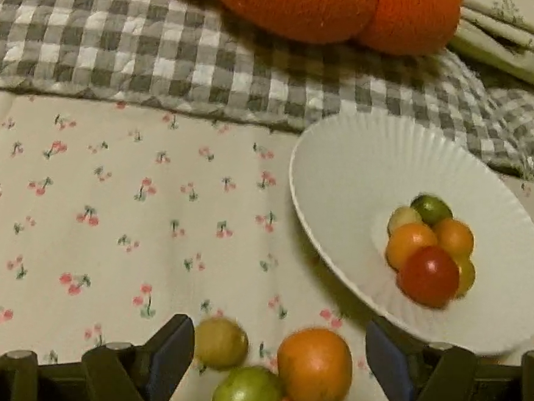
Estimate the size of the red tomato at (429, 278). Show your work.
Physical size ≈ 3.4 cm
Edge pixels: (412, 299), (449, 255)
Size in the image = √((449 − 412)² + (299 − 255)²) = 57 px
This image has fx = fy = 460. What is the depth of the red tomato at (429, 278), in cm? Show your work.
Distance = focal length × physical size / size in the image = 460 × 3.4 / 57 = 27.4 cm
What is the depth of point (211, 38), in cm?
34.2
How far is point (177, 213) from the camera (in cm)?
27.8
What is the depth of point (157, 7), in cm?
33.4
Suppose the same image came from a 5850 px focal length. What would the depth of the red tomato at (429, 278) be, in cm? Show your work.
Distance = focal length × physical size / size in the image = 5850 × 3.4 / 57 = 348.9 cm
